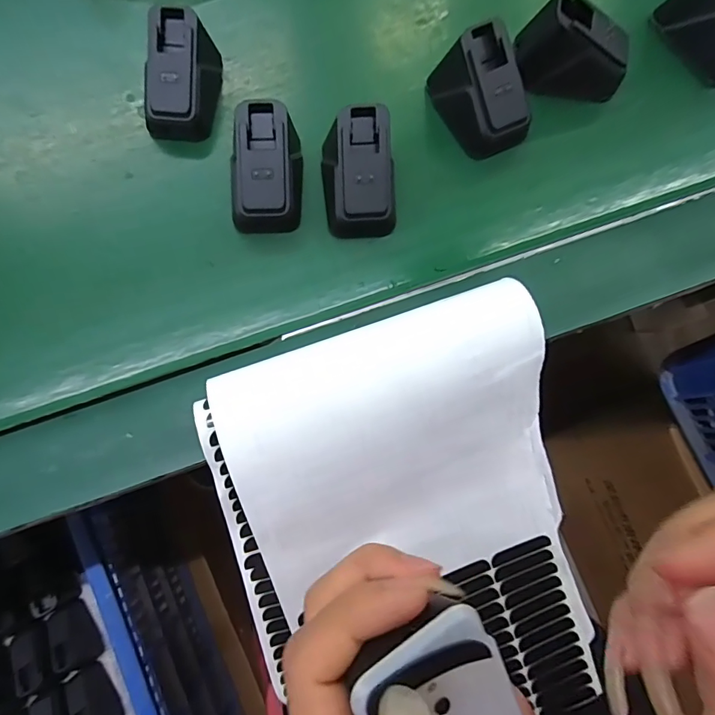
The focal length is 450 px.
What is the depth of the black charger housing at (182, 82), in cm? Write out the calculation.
Endpoints: (187, 6), (182, 140)
Real size: about 8.5 cm
Apparent size = sqrt((187 - 182)^2 + (140 - 6)^2) = 134 px
Distance = focal length * real size / apparent size = 450 * 8.5 / 134 = 28.5 cm
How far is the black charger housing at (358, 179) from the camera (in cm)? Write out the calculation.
Endpoints: (354, 105), (361, 238)
Real size: about 7.9 cm
Apparent size = sqrt((361 - 354)^2 + (238 - 105)^2) = 133 px
Distance = focal length * real size / apparent size = 450 * 7.9 / 133 = 26.7 cm
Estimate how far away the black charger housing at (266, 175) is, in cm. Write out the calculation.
Endpoints: (266, 100), (266, 233)
Real size: about 7.9 cm
Apparent size = 233 - 100 = 133 px
Distance = focal length * real size / apparent size = 450 * 7.9 / 133 = 26.7 cm
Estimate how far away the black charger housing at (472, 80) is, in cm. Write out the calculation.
Endpoints: (466, 29), (513, 146)
Real size: about 7.9 cm
Apparent size = sqrt((513 - 466)^2 + (146 - 29)^2) = 126 px
Distance = focal length * real size / apparent size = 450 * 7.9 / 126 = 28.2 cm
